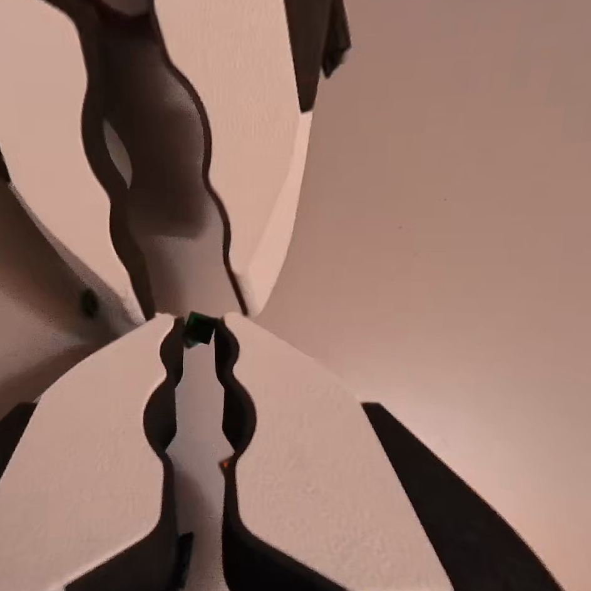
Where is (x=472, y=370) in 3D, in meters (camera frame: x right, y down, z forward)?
(0.064, 0.031, 0.207)

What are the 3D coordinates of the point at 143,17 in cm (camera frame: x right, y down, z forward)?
(-6.6, -11.2, 21.4)

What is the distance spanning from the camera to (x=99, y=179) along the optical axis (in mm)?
121

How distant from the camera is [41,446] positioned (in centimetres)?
7.6

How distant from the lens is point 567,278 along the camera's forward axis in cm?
23.4

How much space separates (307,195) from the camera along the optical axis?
0.691 ft

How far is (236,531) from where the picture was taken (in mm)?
68

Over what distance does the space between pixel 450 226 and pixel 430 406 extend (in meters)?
0.075

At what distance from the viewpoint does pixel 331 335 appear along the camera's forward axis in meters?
0.194

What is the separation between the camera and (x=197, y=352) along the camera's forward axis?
6.93 inches

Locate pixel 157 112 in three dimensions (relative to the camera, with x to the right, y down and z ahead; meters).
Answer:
(-0.057, -0.071, 0.202)

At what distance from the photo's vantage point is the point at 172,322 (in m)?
0.118

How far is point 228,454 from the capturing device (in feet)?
0.551
